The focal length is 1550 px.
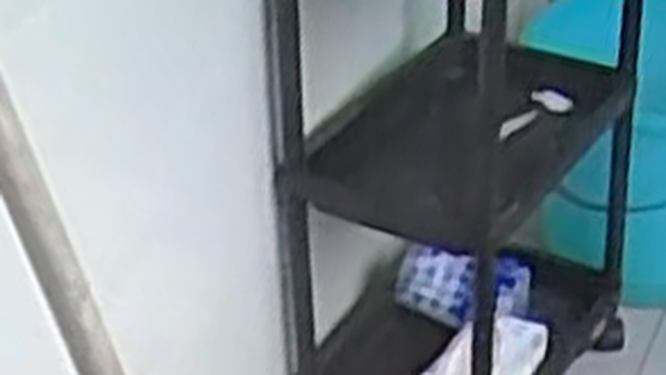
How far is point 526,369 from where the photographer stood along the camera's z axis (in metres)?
1.541

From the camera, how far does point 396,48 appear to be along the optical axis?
5.119 feet

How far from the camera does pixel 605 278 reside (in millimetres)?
1625

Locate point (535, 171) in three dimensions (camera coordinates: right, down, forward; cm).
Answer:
(19.4, -1.5, 148.2)

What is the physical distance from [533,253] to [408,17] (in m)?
0.278

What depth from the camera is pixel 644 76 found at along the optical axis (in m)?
1.504

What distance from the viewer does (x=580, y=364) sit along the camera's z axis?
5.164ft

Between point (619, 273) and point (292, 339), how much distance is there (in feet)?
1.163

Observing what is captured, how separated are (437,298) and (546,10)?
0.332 metres

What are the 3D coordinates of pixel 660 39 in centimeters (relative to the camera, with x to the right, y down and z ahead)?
(32.6, -14.7, 153.1)

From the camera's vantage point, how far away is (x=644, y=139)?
4.955ft

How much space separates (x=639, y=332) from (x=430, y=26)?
412 millimetres

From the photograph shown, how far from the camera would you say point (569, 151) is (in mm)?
1470

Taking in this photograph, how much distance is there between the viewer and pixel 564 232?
155.7cm

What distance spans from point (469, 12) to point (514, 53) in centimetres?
6.6

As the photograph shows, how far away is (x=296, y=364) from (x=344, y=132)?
0.928 feet

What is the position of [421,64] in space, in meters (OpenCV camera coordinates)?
(0.087, -0.120, 1.519)

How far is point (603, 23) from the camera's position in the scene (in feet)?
5.494
